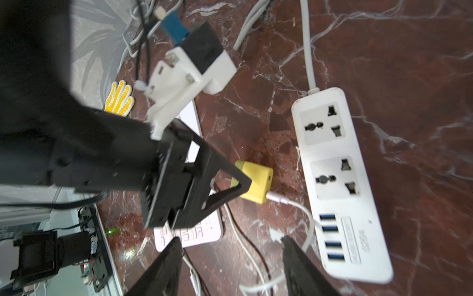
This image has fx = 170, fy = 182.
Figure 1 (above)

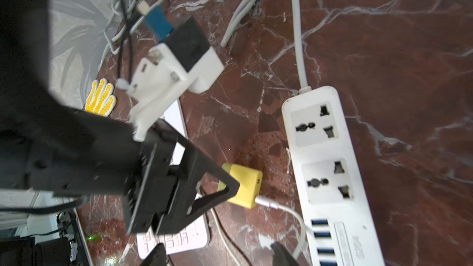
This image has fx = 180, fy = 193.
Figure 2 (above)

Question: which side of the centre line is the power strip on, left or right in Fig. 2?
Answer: right

